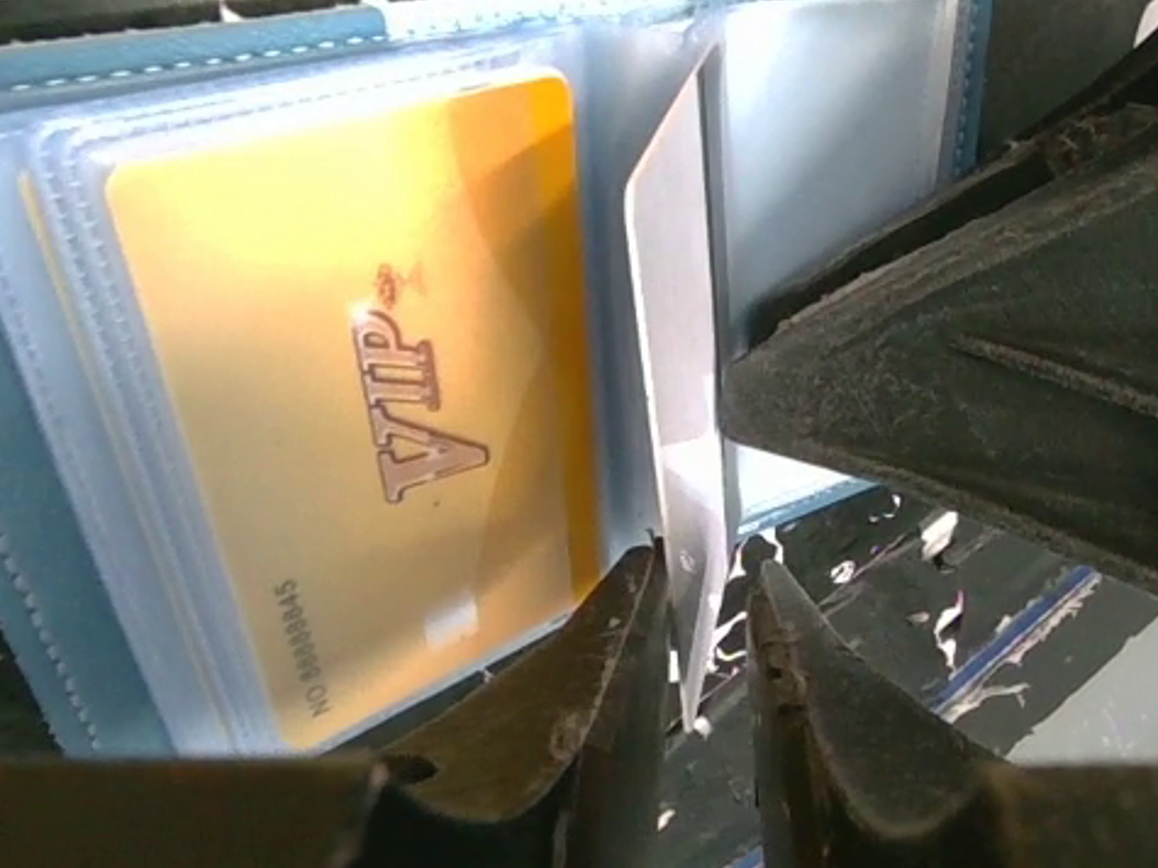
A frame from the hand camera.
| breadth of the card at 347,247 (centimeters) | 5.3 |
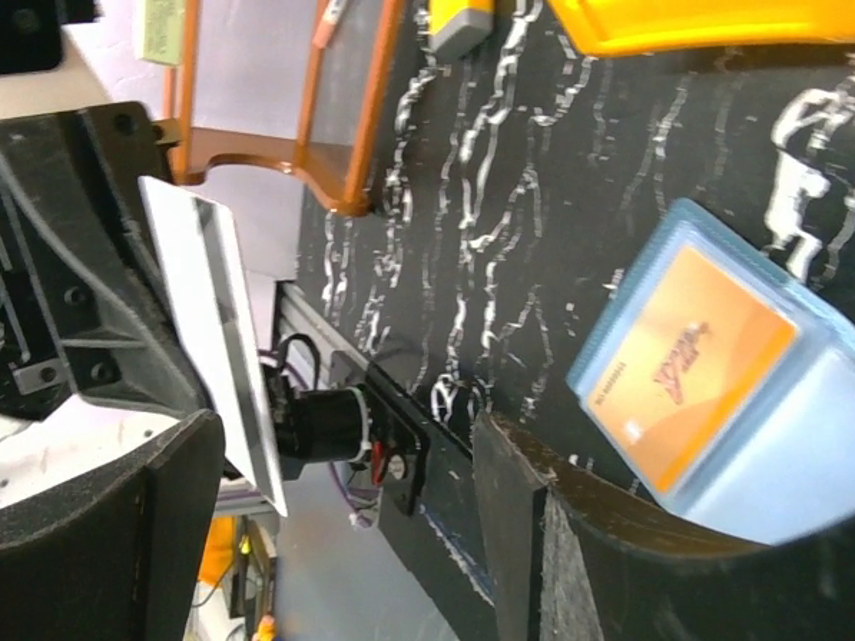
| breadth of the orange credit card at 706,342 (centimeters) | 5.3 |
